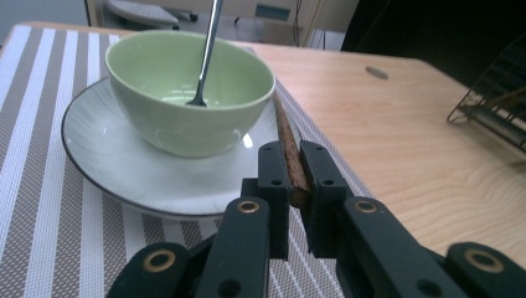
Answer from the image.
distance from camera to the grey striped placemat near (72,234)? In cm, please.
15.8 cm, roughly.
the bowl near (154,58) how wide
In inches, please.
About 3.8 in, judging by the image.
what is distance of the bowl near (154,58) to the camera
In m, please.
Roughly 0.224 m from the viewpoint.
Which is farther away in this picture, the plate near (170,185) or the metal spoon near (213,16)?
It would be the metal spoon.
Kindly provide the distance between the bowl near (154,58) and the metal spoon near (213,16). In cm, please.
~6.6 cm
